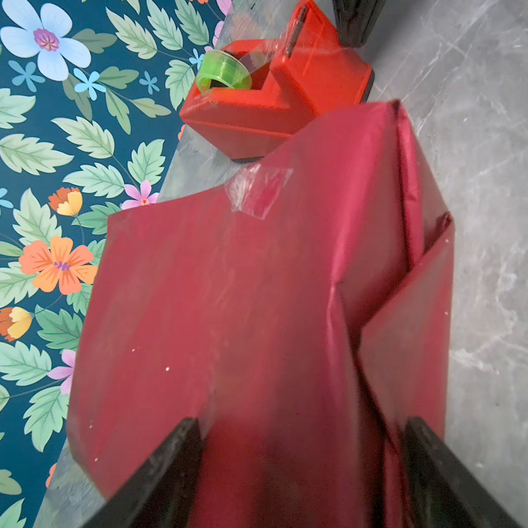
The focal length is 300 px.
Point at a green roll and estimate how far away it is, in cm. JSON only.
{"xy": [222, 68], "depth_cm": 21.8}
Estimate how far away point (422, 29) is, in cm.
19.4
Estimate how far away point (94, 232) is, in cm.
42.5
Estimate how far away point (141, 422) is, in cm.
12.1
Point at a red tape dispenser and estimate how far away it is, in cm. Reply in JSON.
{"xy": [310, 78], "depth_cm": 17.8}
